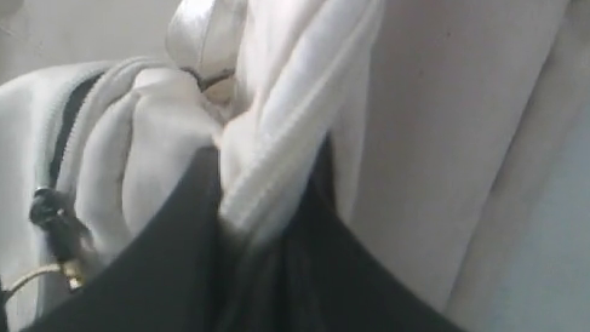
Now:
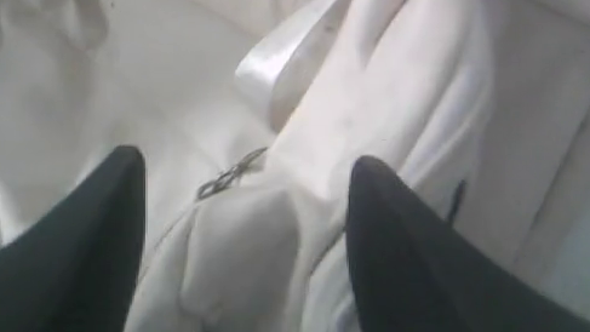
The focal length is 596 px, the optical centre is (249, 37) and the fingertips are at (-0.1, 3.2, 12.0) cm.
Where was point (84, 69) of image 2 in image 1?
out of view
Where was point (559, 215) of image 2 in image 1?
[524, 178]
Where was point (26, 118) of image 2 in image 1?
out of view
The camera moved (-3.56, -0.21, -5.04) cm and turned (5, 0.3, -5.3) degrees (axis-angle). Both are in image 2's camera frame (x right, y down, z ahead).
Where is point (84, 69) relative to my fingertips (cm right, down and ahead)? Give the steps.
Match in image 1: out of view, so can't triangulate
Depth: about 36.8 cm
Right of the camera = (x - centre x) * depth / focal length = (84 - 249) * 36.8 / 596 = -10.2 cm
Down from the camera = (y - centre y) * depth / focal length = (69 - 37) * 36.8 / 596 = 2.0 cm
Offset = (right, down, depth) - fingertips = (-10.2, 2.0, 36.8) - (-0.1, 3.2, 12.0) = (-10.1, -1.2, 24.8) cm
Between the fingers? no
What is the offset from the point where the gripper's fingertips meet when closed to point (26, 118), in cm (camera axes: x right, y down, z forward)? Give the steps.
Match in image 1: out of view, so can't triangulate
Depth: about 35.4 cm
Right of the camera = (x - centre x) * depth / focal length = (26 - 249) * 35.4 / 596 = -13.2 cm
Down from the camera = (y - centre y) * depth / focal length = (118 - 37) * 35.4 / 596 = 4.8 cm
Offset = (right, down, depth) - fingertips = (-13.2, 4.8, 35.4) - (-0.1, 3.2, 12.0) = (-13.1, 1.6, 23.4) cm
Between the fingers? no
